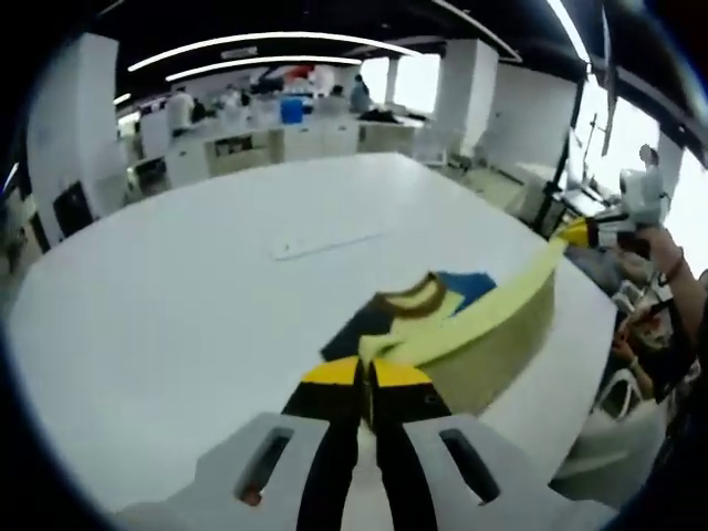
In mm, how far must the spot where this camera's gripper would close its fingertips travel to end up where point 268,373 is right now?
198

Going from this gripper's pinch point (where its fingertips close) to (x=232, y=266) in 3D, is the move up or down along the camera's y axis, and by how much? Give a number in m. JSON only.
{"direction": "up", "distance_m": 0.041}

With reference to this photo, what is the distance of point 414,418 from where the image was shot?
0.06 metres

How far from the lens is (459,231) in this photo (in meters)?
0.56

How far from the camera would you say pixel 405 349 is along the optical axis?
0.418 feet

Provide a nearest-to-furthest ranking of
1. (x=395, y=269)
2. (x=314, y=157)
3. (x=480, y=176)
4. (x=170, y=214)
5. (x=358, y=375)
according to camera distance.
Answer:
1. (x=358, y=375)
2. (x=395, y=269)
3. (x=170, y=214)
4. (x=314, y=157)
5. (x=480, y=176)

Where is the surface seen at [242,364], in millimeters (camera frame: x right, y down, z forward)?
(-158, 136, 257)

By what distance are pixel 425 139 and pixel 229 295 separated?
2480 millimetres

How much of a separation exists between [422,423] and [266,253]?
16.99 inches

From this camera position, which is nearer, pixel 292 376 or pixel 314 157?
pixel 292 376

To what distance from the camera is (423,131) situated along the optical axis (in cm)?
216.0

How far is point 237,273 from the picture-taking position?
0.38m

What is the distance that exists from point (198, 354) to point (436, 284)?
399 millimetres

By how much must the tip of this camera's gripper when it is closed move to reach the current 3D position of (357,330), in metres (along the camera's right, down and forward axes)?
(-0.005, 0.046, 0.194)

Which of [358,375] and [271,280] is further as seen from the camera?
[271,280]

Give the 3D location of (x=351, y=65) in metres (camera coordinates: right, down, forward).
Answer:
(-0.319, -5.176, 4.651)

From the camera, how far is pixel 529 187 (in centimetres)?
165.8

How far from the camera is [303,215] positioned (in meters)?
0.56

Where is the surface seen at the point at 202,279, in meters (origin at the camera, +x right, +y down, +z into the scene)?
(-0.296, 0.034, 0.360)

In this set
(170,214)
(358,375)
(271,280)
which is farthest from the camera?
(170,214)

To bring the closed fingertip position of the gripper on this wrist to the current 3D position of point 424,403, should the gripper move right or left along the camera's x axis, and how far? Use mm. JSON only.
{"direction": "right", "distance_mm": 25}

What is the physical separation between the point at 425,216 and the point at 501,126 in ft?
14.79

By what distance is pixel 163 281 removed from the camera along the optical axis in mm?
339

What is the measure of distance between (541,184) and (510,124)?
112.92 inches

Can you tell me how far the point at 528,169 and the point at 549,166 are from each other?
244.1 centimetres

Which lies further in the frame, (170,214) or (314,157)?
(314,157)

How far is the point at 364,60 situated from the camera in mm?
4537
